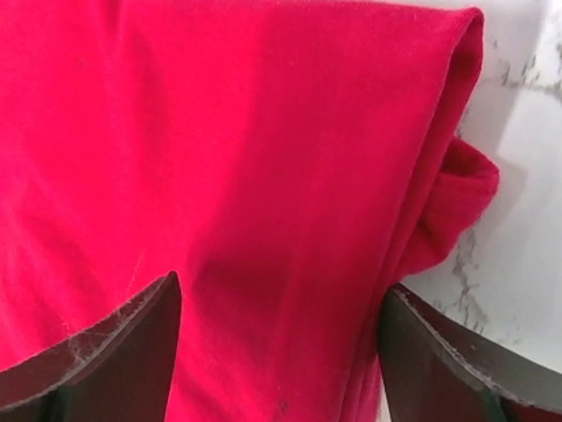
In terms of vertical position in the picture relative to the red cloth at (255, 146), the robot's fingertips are further down.
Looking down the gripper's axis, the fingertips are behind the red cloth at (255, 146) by 2 cm.
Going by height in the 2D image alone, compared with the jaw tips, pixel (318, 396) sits lower.
